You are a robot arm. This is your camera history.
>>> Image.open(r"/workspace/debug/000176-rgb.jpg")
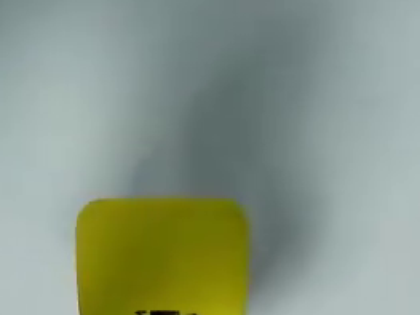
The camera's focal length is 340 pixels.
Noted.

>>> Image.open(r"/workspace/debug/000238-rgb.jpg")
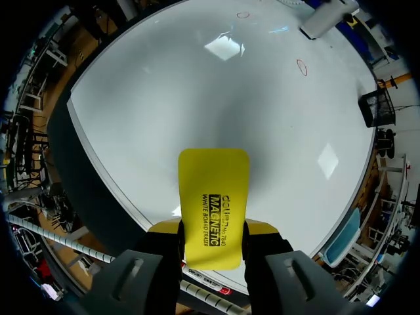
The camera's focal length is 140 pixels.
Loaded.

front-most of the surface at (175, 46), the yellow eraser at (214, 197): The yellow eraser at (214, 197)
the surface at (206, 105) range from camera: 0.155 m
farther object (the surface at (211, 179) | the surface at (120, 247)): The surface at (120, 247)
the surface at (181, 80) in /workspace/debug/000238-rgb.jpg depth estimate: 0.154 m
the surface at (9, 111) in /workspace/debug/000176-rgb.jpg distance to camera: 0.154 m
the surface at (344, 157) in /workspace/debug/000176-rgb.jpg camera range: 0.171 m
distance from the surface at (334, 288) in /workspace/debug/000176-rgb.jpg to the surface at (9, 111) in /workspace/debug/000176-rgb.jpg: 0.195 m
